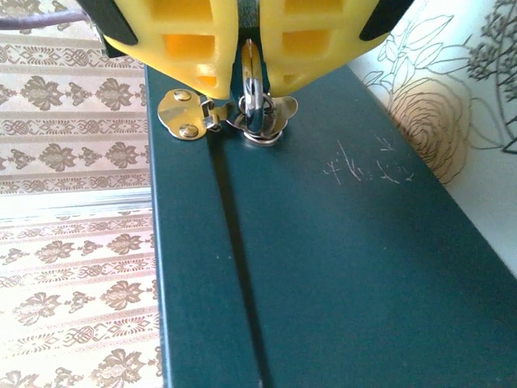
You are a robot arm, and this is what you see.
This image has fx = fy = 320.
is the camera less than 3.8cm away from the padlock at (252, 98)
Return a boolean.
false
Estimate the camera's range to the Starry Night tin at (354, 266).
Roughly 7.0cm from the viewpoint.
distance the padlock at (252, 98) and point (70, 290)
Best guess: 62.1cm.
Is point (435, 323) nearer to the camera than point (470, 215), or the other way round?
Going with point (435, 323).
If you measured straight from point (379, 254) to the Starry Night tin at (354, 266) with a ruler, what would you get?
Roughly 0.8cm.
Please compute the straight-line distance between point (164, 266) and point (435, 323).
approx 5.7cm
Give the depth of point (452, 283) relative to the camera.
Close to 7.2cm.
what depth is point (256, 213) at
The depth is 7.4cm.
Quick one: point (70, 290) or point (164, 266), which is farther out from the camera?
It's point (70, 290).
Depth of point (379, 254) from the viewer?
Depth: 7.3cm.
